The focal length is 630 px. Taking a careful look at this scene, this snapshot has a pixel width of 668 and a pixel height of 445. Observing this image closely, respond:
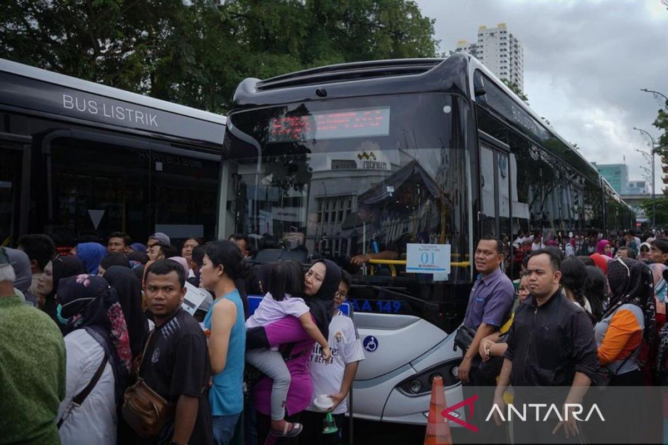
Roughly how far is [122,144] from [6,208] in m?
1.95

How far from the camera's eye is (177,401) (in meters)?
3.22

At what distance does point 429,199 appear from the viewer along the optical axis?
214 inches

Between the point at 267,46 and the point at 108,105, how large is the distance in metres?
12.3

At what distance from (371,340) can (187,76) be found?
1218cm

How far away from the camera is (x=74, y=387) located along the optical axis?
3.30 metres

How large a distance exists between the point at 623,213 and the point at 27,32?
26.9 metres

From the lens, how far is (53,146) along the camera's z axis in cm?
783

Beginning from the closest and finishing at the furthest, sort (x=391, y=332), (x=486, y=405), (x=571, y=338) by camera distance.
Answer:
(x=571, y=338) → (x=486, y=405) → (x=391, y=332)

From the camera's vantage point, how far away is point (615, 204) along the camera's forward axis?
2545 cm

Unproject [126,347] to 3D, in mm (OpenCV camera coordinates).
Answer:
(-1174, 706, 3537)

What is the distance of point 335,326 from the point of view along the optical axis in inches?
183

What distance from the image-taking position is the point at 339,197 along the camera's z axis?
18.8 ft

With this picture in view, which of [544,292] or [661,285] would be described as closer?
[544,292]

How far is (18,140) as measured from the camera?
7414 millimetres

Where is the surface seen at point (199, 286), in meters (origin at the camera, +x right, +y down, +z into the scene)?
(-1.15, 0.54, 5.34)

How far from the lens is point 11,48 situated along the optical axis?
12.0 meters

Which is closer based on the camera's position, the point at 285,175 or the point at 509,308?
the point at 509,308

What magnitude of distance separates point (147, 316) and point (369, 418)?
6.92 ft

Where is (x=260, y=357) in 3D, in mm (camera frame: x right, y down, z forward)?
(-482, 890, 4129)

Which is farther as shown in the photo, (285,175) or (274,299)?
(285,175)

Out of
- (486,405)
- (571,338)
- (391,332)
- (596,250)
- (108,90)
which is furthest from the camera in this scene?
(596,250)

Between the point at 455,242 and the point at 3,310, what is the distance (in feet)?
11.8
